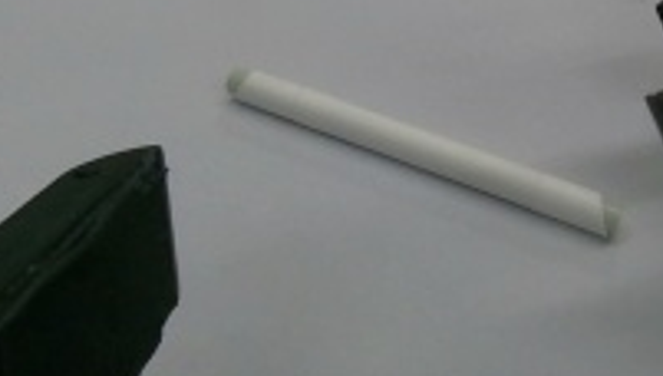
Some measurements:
farther item, the spot at (216, 146) vs the spot at (420, 295) - The spot at (216, 146).
range the spot at (453, 235) to the spot at (377, 189) - 3.1 cm.
the spot at (453, 235) camera range - 22.4 cm.
